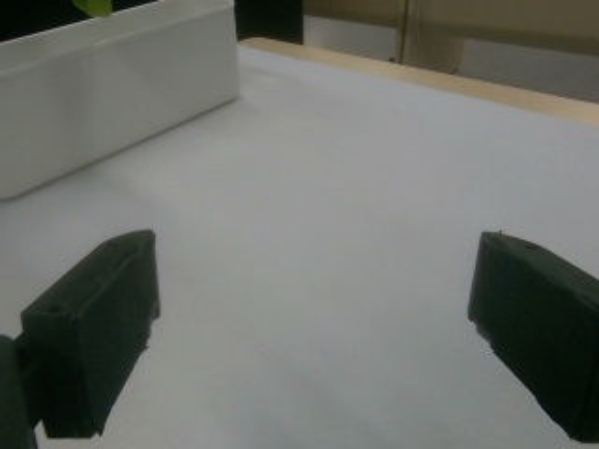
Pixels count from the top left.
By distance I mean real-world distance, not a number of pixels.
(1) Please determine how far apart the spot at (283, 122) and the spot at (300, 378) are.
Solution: 0.269 m
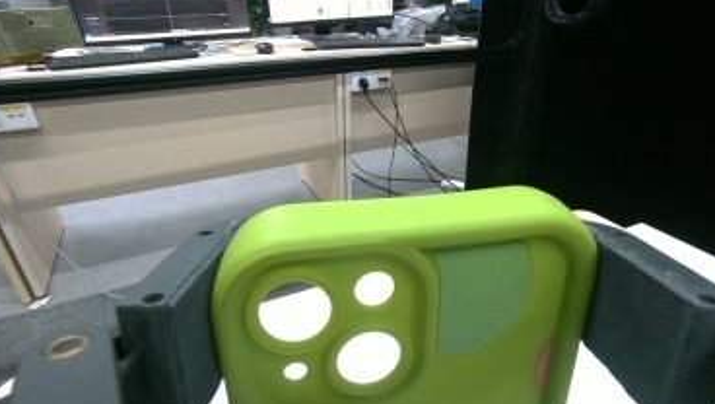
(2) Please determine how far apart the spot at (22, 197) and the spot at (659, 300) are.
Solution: 1.752 m
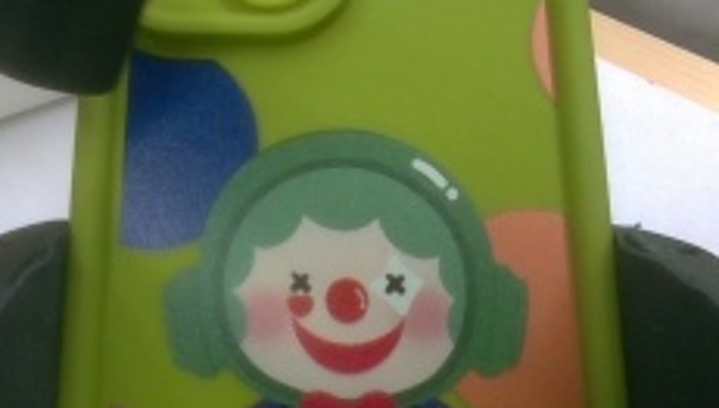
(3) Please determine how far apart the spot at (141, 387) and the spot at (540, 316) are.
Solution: 0.047 m
